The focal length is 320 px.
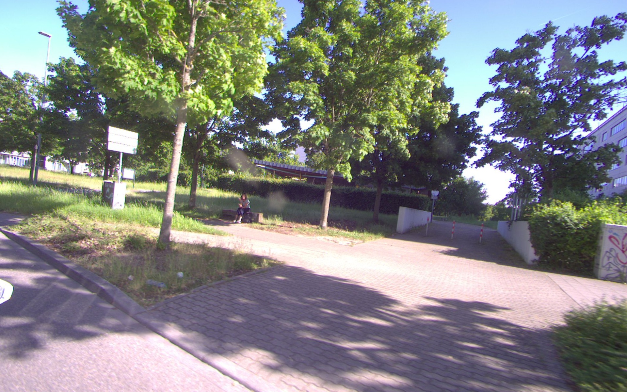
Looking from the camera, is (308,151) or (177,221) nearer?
(177,221)

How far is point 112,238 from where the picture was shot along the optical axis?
251 inches

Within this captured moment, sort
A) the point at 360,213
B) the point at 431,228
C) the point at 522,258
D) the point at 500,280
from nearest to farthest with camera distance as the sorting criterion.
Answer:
the point at 500,280, the point at 522,258, the point at 431,228, the point at 360,213

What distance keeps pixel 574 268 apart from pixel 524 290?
14.2ft

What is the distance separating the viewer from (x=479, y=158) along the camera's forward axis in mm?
16515

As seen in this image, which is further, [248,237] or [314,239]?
[314,239]

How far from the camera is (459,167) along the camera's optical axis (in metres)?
18.9

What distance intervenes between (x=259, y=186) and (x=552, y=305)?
28877 millimetres

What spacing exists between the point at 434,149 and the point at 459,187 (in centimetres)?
7041

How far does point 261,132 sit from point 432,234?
35.5 feet

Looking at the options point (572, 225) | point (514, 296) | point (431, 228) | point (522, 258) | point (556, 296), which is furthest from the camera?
point (431, 228)

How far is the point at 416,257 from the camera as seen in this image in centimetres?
961

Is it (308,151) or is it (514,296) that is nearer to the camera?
(514,296)

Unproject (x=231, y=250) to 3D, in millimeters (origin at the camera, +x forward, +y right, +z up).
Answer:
(7190, -1856, -969)

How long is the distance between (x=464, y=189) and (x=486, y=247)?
71713mm

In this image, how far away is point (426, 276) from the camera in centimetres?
711

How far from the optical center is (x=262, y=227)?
12.6 m

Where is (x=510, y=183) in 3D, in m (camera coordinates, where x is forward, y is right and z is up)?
(17.26, 10.46, 1.09)

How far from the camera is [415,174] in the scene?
1870 cm

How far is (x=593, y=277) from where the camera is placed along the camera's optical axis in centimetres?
903

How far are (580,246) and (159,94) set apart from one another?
1167cm

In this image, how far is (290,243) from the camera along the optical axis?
968 centimetres

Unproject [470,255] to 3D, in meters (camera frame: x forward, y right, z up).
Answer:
(11.20, 5.40, -1.68)
